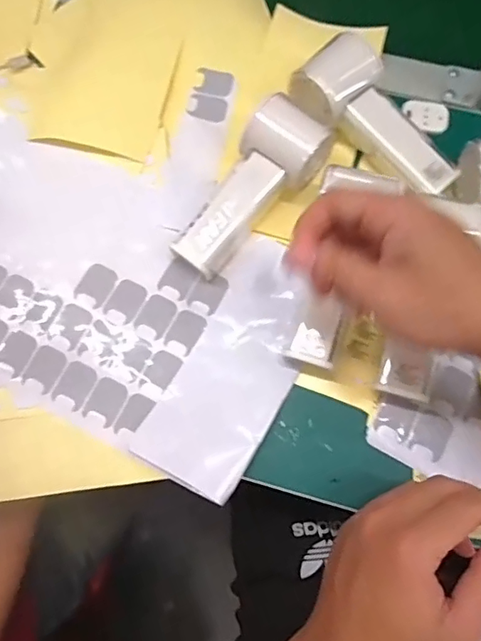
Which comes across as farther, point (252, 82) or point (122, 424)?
point (252, 82)

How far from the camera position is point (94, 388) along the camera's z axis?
1.219 feet

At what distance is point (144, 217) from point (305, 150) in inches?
5.47

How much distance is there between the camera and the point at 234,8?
0.461 m

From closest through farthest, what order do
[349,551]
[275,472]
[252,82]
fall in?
[349,551]
[275,472]
[252,82]

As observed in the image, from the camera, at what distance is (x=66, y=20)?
1.532 ft

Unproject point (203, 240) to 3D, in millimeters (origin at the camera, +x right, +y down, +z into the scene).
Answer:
(-28, -60, 377)

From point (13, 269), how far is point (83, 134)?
0.130 metres

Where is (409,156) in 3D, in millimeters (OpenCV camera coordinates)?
(132, -128, 390)

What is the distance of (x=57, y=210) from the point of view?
0.408 metres

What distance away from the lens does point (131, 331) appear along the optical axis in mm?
383

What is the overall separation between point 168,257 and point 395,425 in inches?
8.48

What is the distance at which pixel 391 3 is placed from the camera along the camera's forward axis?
110.3cm

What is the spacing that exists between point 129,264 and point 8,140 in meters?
0.153

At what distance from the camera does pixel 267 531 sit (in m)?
0.504

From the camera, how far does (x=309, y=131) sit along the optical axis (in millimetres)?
378

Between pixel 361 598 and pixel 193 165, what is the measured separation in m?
0.335

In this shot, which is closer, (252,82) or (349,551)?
(349,551)

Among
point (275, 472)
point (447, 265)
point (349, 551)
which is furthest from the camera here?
point (275, 472)

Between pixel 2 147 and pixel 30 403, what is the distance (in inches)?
8.54

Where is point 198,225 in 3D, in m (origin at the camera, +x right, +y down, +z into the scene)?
(-0.032, -0.072, 0.381)

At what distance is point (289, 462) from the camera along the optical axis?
0.358 m
